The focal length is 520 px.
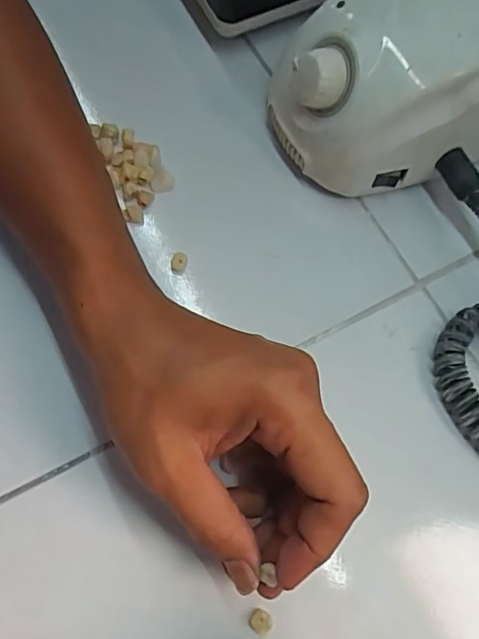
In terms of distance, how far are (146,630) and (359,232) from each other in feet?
0.81

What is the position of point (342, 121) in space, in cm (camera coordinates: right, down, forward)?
(5.3, -10.4, 28.5)

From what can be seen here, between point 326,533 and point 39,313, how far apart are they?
186 mm

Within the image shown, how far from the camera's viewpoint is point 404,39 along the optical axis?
0.27 meters

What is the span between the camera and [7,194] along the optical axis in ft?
0.86

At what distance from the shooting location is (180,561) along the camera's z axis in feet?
0.81

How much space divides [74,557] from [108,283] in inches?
5.37

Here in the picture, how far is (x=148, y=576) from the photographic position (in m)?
0.24

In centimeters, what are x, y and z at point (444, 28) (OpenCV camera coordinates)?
(9.8, -14.0, 26.7)

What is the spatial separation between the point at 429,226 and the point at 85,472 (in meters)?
0.24

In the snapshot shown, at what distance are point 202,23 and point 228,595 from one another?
339 mm

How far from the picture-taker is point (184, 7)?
1.150 feet

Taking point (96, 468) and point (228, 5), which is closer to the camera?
point (96, 468)

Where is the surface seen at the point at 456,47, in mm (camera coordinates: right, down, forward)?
(106, -132, 270)

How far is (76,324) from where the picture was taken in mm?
232

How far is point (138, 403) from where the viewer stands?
20.8 centimetres

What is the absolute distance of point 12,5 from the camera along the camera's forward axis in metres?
0.27

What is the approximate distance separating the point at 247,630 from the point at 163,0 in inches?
15.40

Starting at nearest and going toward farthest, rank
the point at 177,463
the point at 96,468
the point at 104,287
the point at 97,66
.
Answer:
the point at 177,463 → the point at 104,287 → the point at 96,468 → the point at 97,66

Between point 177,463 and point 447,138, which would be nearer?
point 177,463

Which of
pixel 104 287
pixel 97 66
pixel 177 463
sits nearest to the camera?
pixel 177 463

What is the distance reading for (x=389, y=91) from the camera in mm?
275
